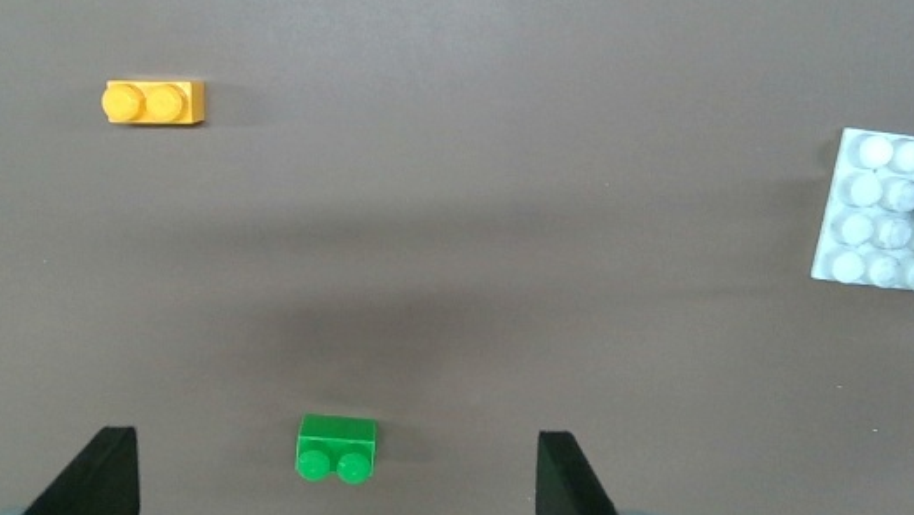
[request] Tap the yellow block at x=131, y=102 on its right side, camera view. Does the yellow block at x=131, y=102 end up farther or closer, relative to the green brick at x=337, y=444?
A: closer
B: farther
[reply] B
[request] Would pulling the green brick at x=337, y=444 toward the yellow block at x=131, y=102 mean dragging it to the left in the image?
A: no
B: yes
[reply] B
